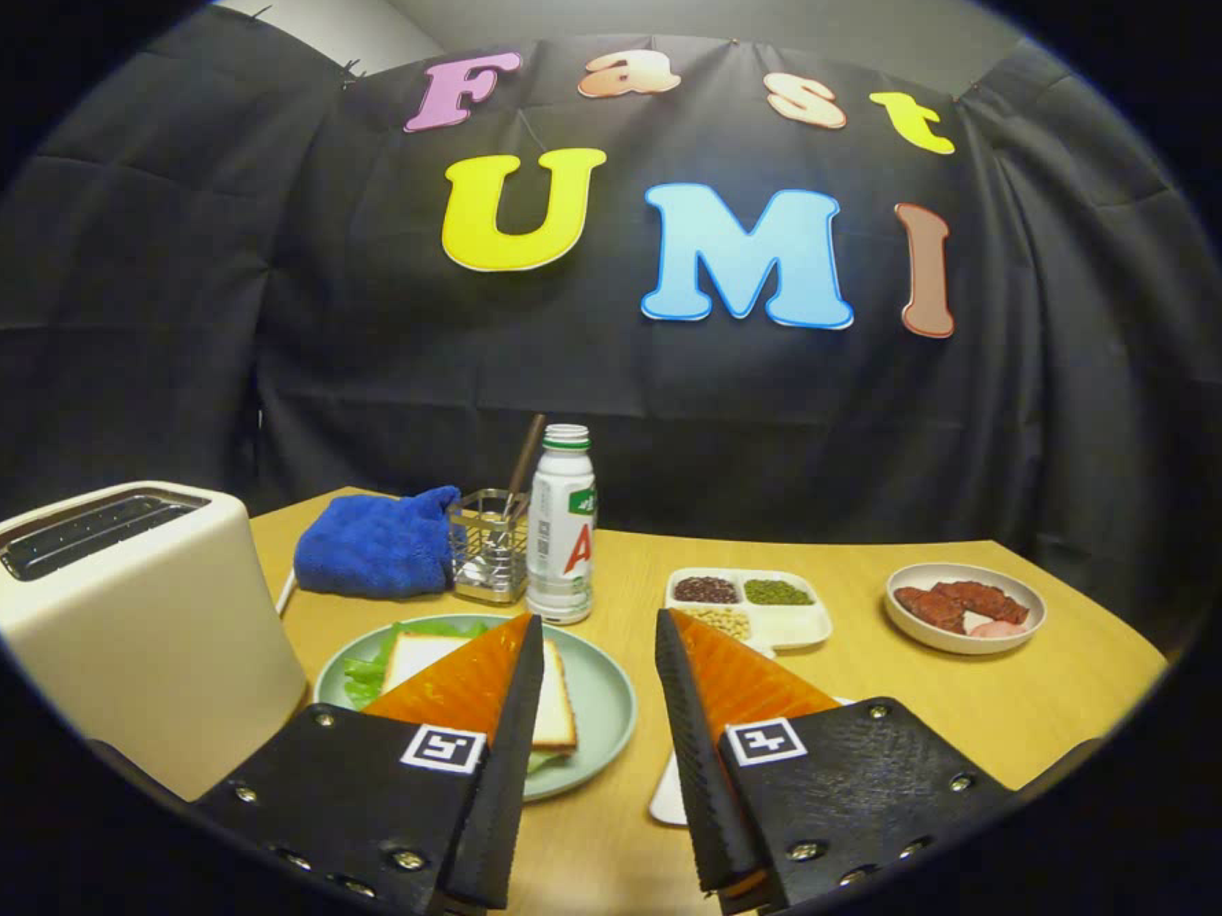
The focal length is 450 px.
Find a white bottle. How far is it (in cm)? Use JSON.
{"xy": [563, 525], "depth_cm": 37.0}
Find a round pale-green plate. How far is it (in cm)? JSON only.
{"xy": [607, 710], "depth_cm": 24.5}
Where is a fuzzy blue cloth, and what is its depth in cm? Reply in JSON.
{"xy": [378, 543], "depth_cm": 40.2}
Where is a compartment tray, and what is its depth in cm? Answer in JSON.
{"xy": [799, 628], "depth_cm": 35.5}
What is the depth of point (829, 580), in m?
0.47
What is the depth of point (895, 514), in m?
0.72
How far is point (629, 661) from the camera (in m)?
0.33
